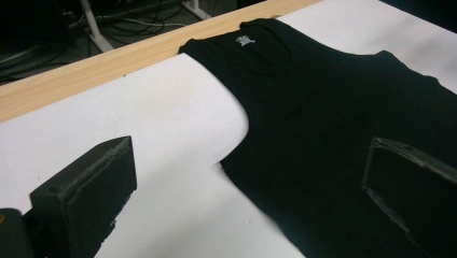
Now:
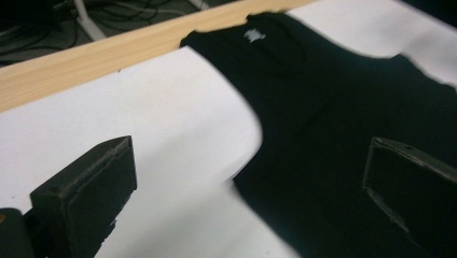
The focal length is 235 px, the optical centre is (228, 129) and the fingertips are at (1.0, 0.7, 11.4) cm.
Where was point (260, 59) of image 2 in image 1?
[249, 61]
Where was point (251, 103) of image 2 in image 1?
[239, 100]
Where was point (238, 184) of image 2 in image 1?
[225, 166]
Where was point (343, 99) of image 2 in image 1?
[325, 92]
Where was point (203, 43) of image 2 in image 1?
[198, 49]
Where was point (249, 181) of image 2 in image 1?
[235, 163]
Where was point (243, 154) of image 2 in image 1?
[231, 141]
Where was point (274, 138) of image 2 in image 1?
[258, 128]
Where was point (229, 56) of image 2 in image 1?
[221, 59]
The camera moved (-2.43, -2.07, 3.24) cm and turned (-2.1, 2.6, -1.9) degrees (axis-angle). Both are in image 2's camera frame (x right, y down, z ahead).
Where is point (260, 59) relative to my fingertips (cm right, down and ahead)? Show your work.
Same point in image 1: (249, 61)
Lens distortion: small
Without the rotation = (249, 61) rotated by (2.1, -2.6, 1.9) degrees = (241, 52)
Disparity in x = 241 - 260 = -19 px
Pixels from centre = 241 - 228 = 13 px
Depth = (focal length × move right - pixels from centre × move ahead) / disparity = (235 × (-2.43) - 13 × 3.24) / (-19) = (-571.05 - 42.12) / (-19) = -613.17 / (-19) = 32.3 cm
Right of the camera = (x - centre x) × depth / focal length = (260 - 228) × 32.3 / 235 = 4.4 cm
Down from the camera = (y - centre y) × depth / focal length = (59 - 129) × 32.3 / 235 = -9.6 cm
From the fingertips = (right, down, depth) - fingertips = (4.4, -9.6, 32.3) - (1.0, 0.7, 11.4) = (3.4, -10.3, 20.9) cm
Between the fingers? no
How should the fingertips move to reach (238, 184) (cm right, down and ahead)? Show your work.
Same point in image 1: (225, 166)
Lens distortion: small
Without the rotation = (225, 166) rotated by (2.1, -2.6, 1.9) degrees = (213, 157)
Disparity in y = 157 - 184 = -27 px
Pixels from centre = 157 - 129 = 28 px
Depth = (focal length × move down - pixels from centre × move ahead) / disparity = (235 × (-2.07) - 28 × 3.24) / (-27) = (-486.45 - 90.72) / (-27) = -577.17 / (-27) = 21.4 cm
Right of the camera = (x - centre x) × depth / focal length = (238 - 228) × 21.4 / 235 = 0.9 cm
Down from the camera = (y - centre y) × depth / focal length = (184 - 129) × 21.4 / 235 = 5.0 cm
From the fingertips = (right, down, depth) - fingertips = (0.9, 5.0, 21.4) - (1.0, 0.7, 11.4) = (-0.1, 4.3, 10.0) cm
Between the fingers? no
